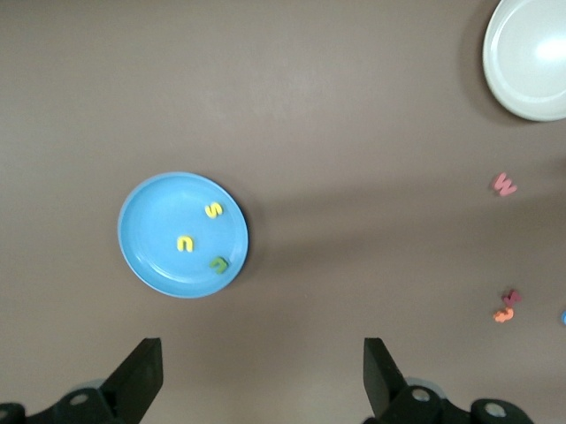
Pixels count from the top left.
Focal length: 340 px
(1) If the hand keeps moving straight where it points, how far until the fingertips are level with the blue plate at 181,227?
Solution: ~37.6 cm
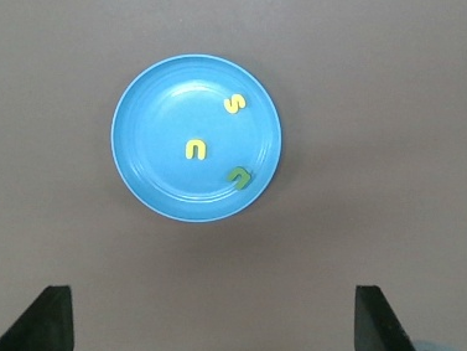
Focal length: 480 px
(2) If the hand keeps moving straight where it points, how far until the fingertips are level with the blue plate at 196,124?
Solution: ~41.5 cm
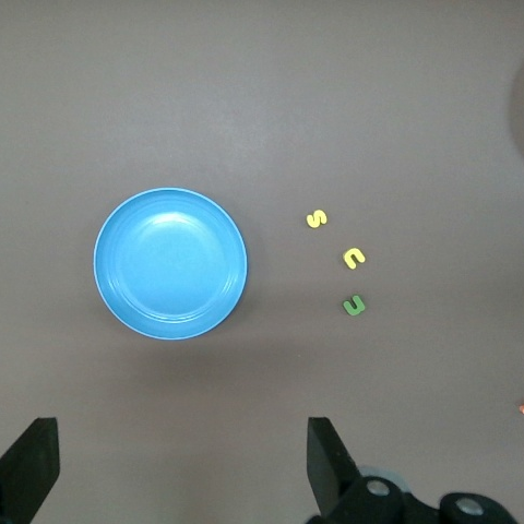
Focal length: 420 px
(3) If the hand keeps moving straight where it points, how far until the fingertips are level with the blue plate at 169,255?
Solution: ~40.3 cm
